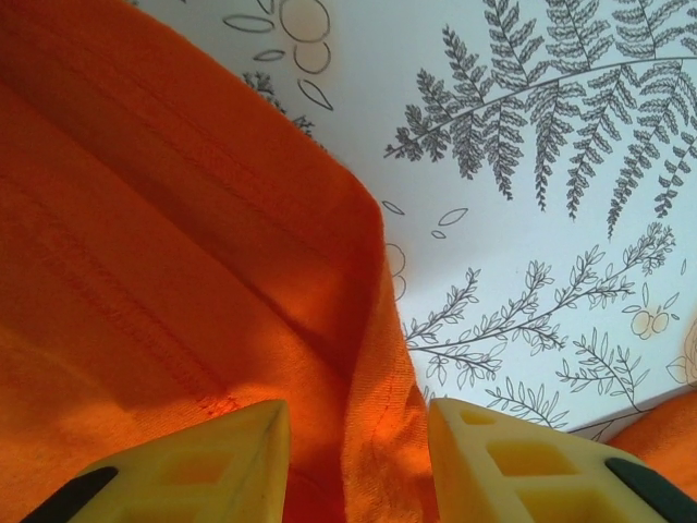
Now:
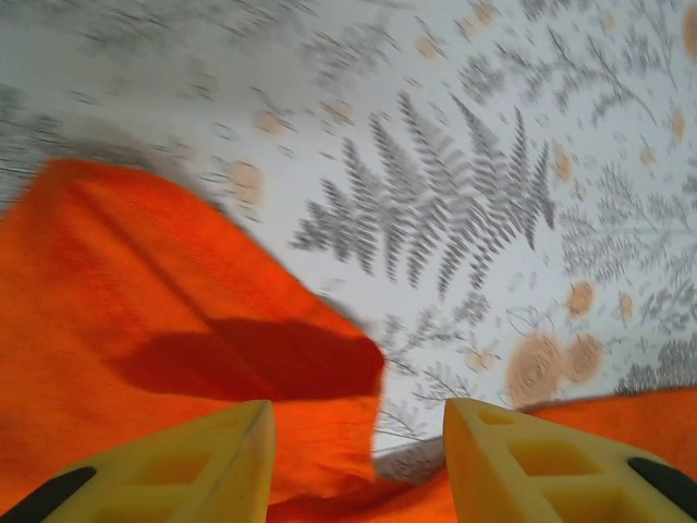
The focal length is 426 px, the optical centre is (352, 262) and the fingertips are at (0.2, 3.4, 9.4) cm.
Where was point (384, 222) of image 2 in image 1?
[540, 110]
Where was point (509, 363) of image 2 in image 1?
[688, 324]
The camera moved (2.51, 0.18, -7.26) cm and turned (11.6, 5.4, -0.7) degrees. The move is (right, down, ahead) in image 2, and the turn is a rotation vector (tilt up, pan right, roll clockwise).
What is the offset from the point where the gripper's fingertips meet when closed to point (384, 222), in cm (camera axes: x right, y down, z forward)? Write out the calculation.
In image 1: (540, 110)
Lens distortion: small
Without the rotation = (540, 110) rotated by (-11.6, -5.4, 0.7) degrees = (487, 207)
Disparity in x = 487 - 384 = 103 px
Pixels from centre = 487 - 352 = 135 px
Depth = (focal length * move right - pixels from centre * move ahead) / disparity = (426 * 2.51 - 135 * (-7.26)) / 103 = (1069.26 - (-980.1)) / 103 = 2049.36 / 103 = 19.9 cm
Right of the camera = (x - centre x) * depth / focal length = (384 - 352) * 19.9 / 426 = 1.5 cm
Down from the camera = (y - centre y) * depth / focal length = (222 - 262) * 19.9 / 426 = -1.9 cm
From the fingertips = (right, down, depth) - fingertips = (1.5, -1.9, 19.9) - (0.2, 3.4, 9.4) = (1.3, -5.3, 10.5) cm
If I closed now, would that point be between the fingertips? no
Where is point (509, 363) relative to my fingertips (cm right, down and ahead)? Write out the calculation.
In image 1: (688, 324)
Lens distortion: small
Without the rotation = (688, 324) rotated by (-11.6, -5.4, 0.7) degrees = (641, 412)
Disparity in x = 641 - 509 = 132 px
Pixels from centre = 641 - 352 = 289 px
Depth = (focal length * move right - pixels from centre * move ahead) / disparity = (426 * 2.51 - 289 * (-7.26)) / 132 = (1069.26 - (-2098.14)) / 132 = 3167.4 / 132 = 24.0 cm
Right of the camera = (x - centre x) * depth / focal length = (509 - 352) * 24.0 / 426 = 8.8 cm
Down from the camera = (y - centre y) * depth / focal length = (363 - 262) * 24.0 / 426 = 5.7 cm
From the fingertips = (right, down, depth) - fingertips = (8.8, 5.7, 24.0) - (0.2, 3.4, 9.4) = (8.6, 2.3, 14.6) cm
If I closed now, would that point be between the fingertips? no
